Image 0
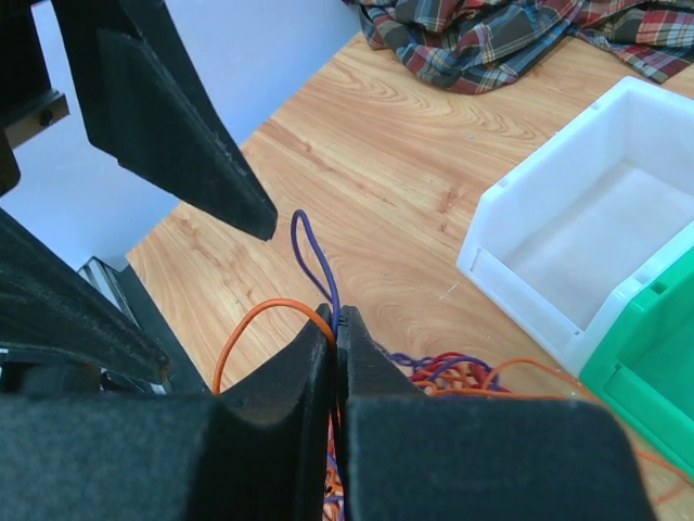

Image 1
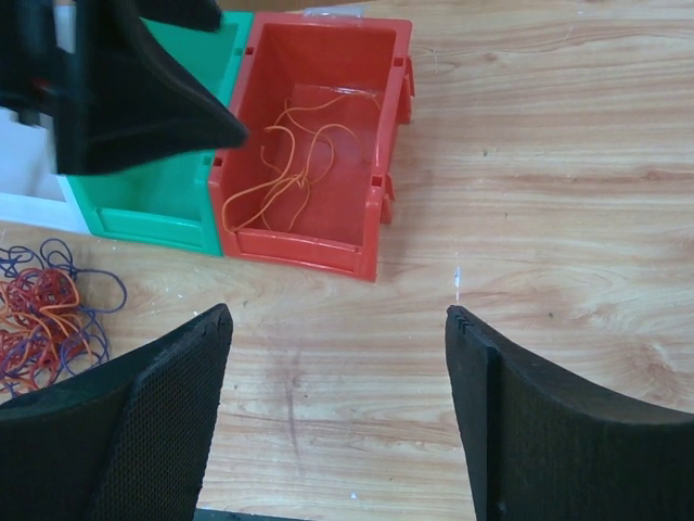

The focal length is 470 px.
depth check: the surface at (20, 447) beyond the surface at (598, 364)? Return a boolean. False
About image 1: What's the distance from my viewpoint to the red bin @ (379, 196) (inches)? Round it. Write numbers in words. Twelve inches.
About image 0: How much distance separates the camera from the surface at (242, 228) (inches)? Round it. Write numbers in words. Seven inches.
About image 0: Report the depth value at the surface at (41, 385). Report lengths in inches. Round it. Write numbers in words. Thirteen inches.
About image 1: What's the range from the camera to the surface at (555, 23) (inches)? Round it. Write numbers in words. Fifteen inches.
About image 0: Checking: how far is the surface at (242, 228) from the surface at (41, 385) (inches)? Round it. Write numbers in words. Ten inches.
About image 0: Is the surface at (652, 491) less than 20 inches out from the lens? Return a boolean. True
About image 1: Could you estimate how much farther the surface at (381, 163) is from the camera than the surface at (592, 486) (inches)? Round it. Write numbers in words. Ten inches.
